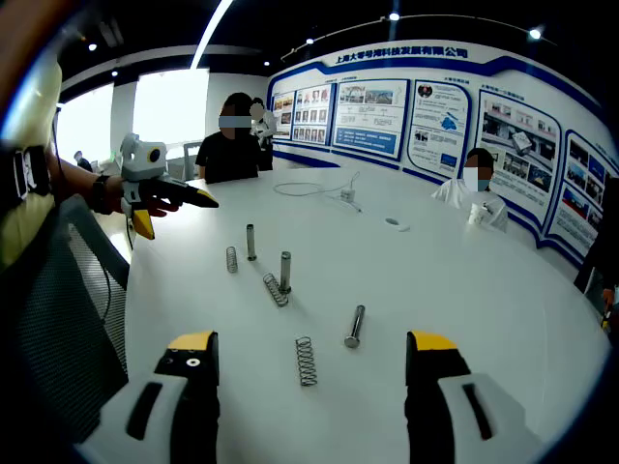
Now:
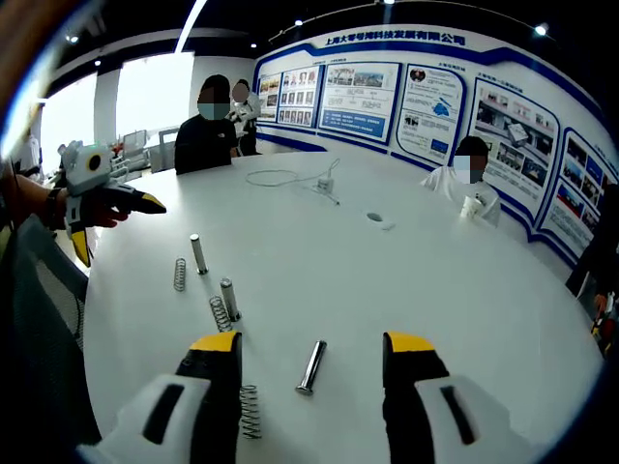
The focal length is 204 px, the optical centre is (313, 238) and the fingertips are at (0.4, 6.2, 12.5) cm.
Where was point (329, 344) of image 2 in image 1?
[367, 309]
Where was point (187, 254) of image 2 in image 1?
[234, 245]
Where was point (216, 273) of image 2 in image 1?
[264, 259]
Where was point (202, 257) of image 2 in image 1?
[253, 244]
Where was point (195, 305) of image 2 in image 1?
[248, 284]
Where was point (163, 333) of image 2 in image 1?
[219, 305]
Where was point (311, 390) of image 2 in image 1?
[358, 339]
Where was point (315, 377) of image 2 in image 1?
[359, 330]
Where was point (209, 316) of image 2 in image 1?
[263, 291]
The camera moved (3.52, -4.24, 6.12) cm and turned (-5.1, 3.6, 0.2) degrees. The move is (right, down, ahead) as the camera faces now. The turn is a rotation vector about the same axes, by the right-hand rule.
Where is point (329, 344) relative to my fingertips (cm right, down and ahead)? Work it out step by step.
In image 1: (367, 309)
Lens distortion: too large to triangulate
Estimated depth ≈ 19.3 cm
Right of the camera ≈ 1.8 cm
Down from the camera ≈ 11.1 cm
Offset = (right, down, depth) - fingertips = (1.8, 11.1, 19.3) - (0.4, 6.2, 12.5) = (1.4, 4.9, 6.8) cm
Would closing now pinch that exact spot? no
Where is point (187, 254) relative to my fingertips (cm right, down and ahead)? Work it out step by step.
In image 1: (234, 245)
Lens distortion: too large to triangulate
Estimated depth ≈ 27.5 cm
Right of the camera ≈ -19.7 cm
Down from the camera ≈ 2.5 cm
Offset = (right, down, depth) - fingertips = (-19.7, 2.5, 27.5) - (0.4, 6.2, 12.5) = (-20.1, -3.7, 15.0) cm
Would closing now pinch that exact spot? no
